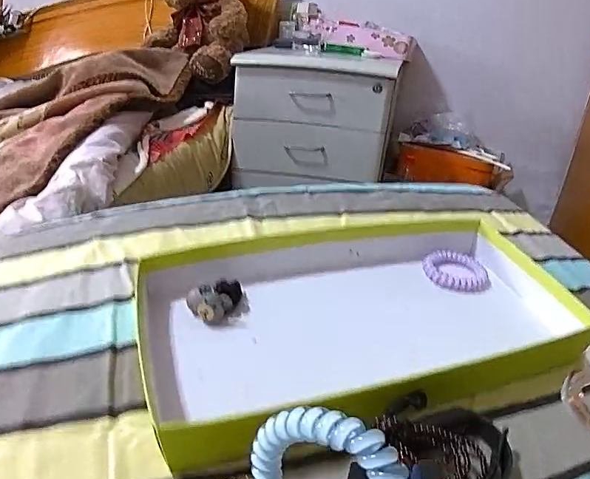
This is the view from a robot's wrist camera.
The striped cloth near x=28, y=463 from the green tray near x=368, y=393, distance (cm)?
18.0 cm

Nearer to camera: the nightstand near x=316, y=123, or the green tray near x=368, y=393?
The green tray

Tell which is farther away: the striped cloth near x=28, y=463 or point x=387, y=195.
Point x=387, y=195

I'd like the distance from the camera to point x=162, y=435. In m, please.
0.172 m

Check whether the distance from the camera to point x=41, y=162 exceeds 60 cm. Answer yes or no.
Yes

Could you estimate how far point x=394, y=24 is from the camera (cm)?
135.2 cm

